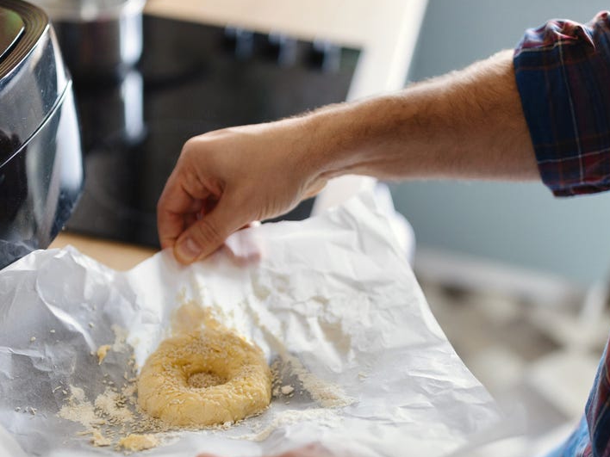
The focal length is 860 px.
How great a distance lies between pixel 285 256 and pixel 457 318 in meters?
1.61

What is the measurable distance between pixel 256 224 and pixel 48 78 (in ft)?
0.87

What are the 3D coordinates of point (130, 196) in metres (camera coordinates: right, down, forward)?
(-0.23, -0.04, 1.12)

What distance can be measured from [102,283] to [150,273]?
58 millimetres

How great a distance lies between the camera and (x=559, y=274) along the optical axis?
245 cm

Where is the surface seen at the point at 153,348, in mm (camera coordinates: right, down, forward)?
(-148, 118, 836)

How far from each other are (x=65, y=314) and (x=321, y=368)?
246 millimetres

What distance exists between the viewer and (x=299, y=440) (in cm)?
68

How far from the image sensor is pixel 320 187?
969 mm

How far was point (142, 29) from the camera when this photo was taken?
1510 mm

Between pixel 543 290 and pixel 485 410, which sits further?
pixel 543 290

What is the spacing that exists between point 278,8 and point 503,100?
761mm

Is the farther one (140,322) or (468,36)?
(468,36)

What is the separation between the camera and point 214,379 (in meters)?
0.82

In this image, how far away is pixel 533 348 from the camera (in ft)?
7.69

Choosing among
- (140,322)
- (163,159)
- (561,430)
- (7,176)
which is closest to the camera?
(7,176)

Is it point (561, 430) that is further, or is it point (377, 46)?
point (561, 430)

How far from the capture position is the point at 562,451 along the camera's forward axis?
959 mm

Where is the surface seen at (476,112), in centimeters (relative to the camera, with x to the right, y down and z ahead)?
(19, -13, 95)

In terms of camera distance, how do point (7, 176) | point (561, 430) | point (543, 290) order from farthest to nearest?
point (543, 290) → point (561, 430) → point (7, 176)

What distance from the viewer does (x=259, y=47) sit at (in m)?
1.48

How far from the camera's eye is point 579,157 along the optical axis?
0.94m
